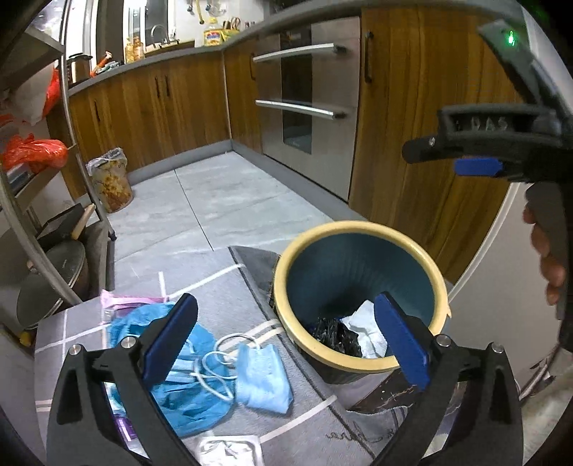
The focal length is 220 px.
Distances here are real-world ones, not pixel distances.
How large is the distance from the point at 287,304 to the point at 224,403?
0.479 feet

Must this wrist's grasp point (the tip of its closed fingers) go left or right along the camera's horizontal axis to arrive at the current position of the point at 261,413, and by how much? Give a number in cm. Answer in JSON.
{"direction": "left", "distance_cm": 2.5}

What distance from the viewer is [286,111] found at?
2.580ft

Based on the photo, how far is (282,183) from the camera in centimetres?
107.0

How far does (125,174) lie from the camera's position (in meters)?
0.97

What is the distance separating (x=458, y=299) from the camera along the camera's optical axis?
337mm

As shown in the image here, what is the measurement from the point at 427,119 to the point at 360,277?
1.267 feet

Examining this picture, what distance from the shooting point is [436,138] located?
110mm

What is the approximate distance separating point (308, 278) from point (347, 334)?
5.50 inches

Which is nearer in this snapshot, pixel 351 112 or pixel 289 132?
pixel 351 112

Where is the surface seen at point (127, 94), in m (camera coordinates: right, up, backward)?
(-0.921, 0.822, -0.842)

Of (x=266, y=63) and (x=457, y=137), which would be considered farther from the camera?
(x=266, y=63)

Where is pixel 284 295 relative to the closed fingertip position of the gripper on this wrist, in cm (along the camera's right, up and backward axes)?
(0.0, -4.2, -14.3)

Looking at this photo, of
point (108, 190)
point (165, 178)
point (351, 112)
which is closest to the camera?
point (351, 112)

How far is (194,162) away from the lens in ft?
4.53

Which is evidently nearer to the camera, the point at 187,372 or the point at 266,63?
the point at 187,372

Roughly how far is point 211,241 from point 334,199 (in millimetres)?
466

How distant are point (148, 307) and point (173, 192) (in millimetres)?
974

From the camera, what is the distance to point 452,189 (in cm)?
37.9

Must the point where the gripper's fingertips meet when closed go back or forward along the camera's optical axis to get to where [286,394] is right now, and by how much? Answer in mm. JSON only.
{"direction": "forward", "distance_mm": 52}

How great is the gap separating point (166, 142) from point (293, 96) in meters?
0.93

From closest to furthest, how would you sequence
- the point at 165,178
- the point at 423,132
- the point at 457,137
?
1. the point at 457,137
2. the point at 423,132
3. the point at 165,178

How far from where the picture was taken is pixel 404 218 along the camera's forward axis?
1.749 feet

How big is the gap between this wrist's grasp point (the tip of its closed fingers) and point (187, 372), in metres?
0.16

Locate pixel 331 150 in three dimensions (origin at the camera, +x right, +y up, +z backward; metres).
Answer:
(0.154, 0.279, -0.679)

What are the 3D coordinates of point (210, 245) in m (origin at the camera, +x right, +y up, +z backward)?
(-0.261, -0.037, -0.743)

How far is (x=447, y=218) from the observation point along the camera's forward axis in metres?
0.41
